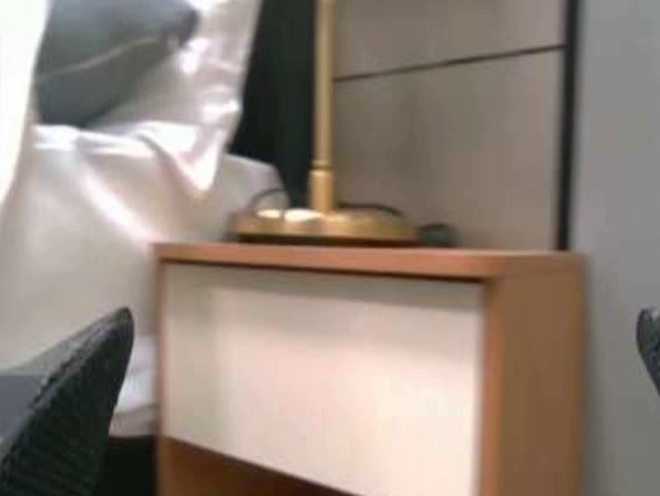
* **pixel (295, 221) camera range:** 581 millimeters.
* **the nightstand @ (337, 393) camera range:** 490 millimeters.
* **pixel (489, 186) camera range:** 739 millimeters.
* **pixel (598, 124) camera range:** 659 millimeters.
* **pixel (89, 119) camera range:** 657 millimeters.
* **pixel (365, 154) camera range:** 848 millimeters.
